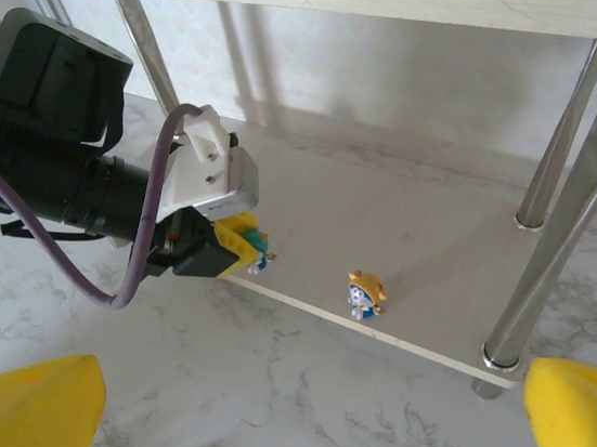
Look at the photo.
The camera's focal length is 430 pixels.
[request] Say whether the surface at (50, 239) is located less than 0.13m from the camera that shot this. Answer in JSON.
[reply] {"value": false}
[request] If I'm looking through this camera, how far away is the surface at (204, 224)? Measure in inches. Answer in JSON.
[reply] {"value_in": 12.9}
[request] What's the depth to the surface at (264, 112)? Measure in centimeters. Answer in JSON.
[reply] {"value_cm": 68.0}
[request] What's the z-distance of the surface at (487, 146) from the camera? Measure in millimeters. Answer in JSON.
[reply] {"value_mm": 534}
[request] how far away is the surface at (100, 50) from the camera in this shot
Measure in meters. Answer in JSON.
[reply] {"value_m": 0.268}
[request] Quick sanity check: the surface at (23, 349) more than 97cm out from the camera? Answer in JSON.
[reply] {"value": false}
